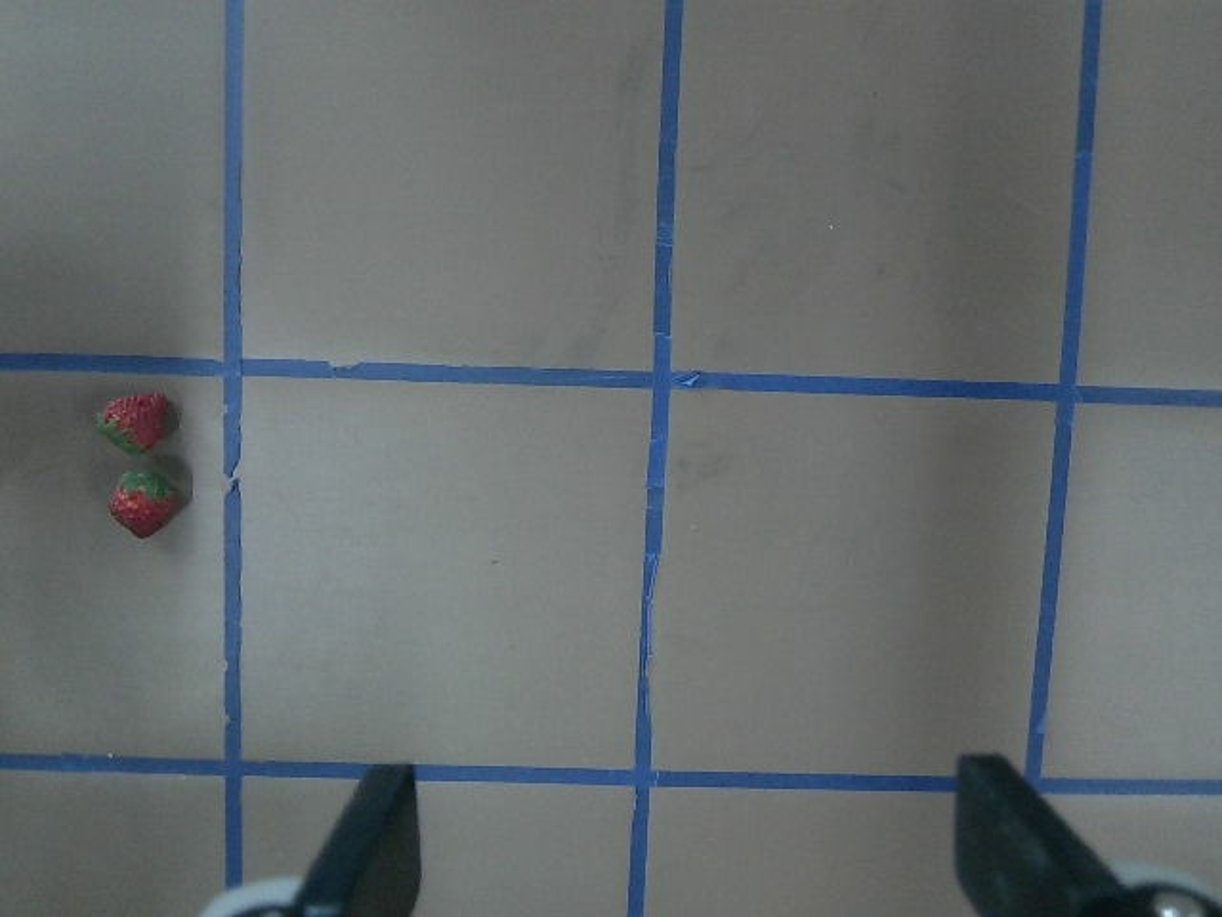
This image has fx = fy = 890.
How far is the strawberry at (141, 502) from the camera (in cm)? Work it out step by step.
Physical span ~ 3.3 cm
Edges: (120, 523), (165, 479)
Apparent span = sqrt((165 - 120)**2 + (523 - 479)**2) = 63 px
Depth = focal length * physical span / apparent span = 890 * 3.3 / 63 = 46.6 cm
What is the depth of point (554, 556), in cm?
51.6
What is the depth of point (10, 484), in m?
0.505
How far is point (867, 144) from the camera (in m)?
0.498
